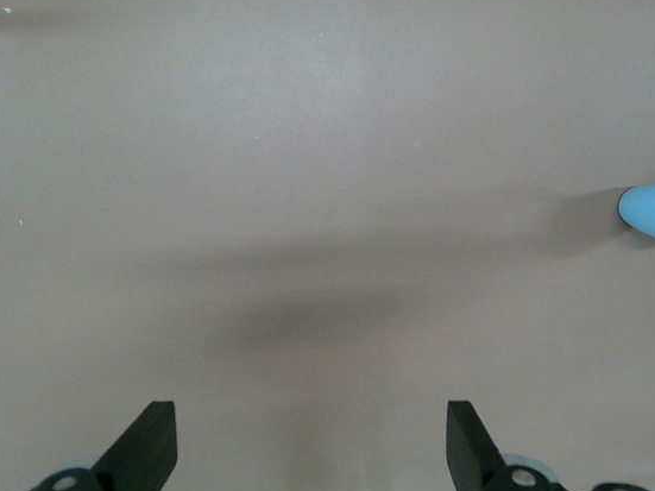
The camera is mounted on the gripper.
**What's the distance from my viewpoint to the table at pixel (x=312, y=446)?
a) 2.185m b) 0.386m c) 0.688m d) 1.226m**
c

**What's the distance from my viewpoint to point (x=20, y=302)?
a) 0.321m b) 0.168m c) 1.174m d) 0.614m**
d

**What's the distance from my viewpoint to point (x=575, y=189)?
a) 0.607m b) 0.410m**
a

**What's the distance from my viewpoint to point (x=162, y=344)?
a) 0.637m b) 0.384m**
a

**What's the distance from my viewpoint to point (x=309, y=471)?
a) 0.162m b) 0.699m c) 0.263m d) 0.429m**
b

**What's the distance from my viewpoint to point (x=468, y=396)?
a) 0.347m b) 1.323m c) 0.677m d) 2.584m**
c

